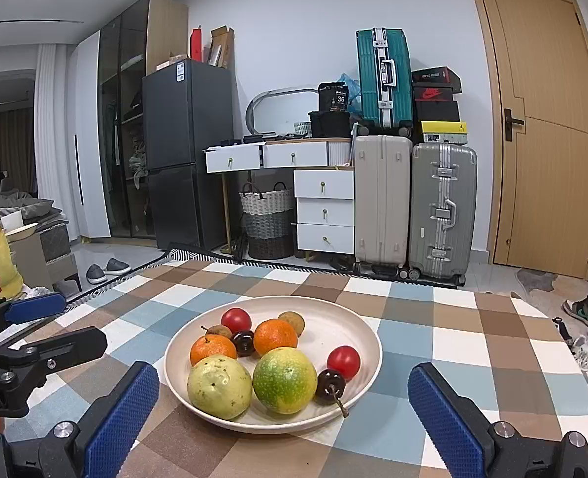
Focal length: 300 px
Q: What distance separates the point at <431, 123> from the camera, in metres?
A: The point at <431, 123> sits 1.632 m from the camera.
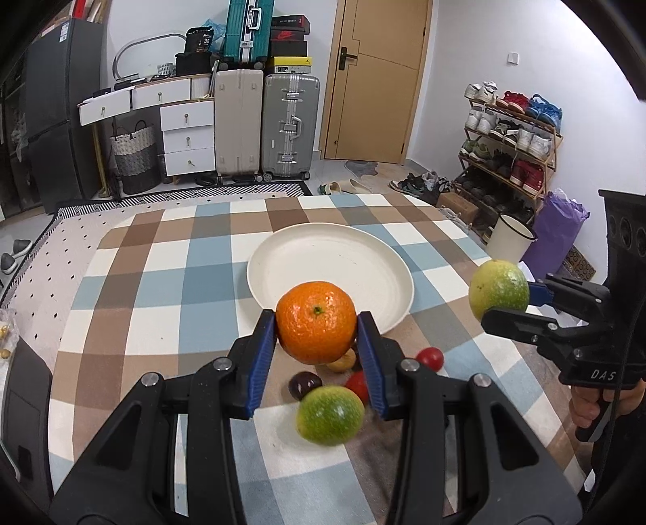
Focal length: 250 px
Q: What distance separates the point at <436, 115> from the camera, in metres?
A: The point at <436, 115> sits 2.412 m from the camera.
